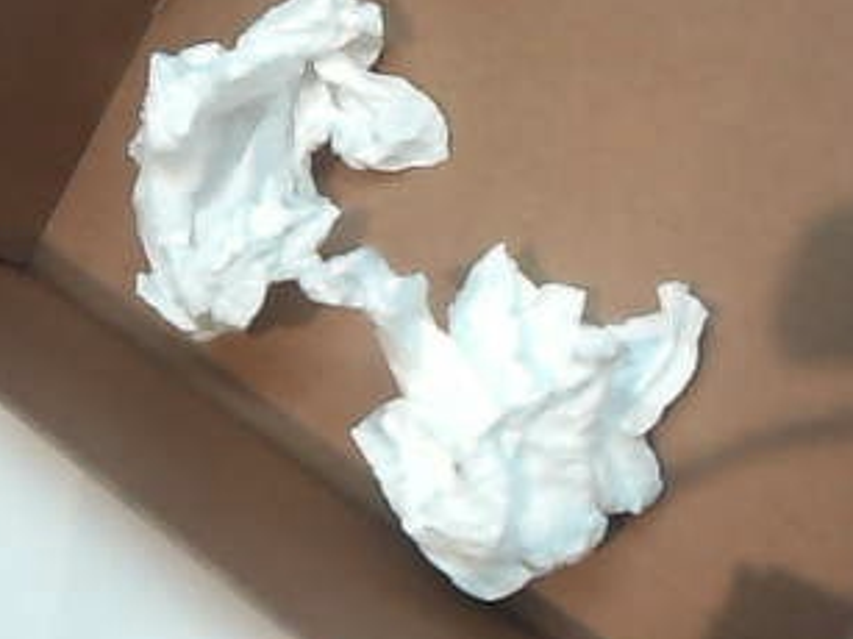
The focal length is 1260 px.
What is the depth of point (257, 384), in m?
0.24
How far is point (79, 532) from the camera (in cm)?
25.7
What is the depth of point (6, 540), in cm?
26.4
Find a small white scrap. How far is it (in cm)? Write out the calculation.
Position in the image: (237, 218)
Opposite edges: (143, 239), (383, 36)
Apparent size = √((383 − 143)² + (239 − 36)²) = 314 px
True size ≈ 5.8 cm
Depth = focal length × true size / apparent size = 1260 × 5.8 / 314 = 23.3 cm
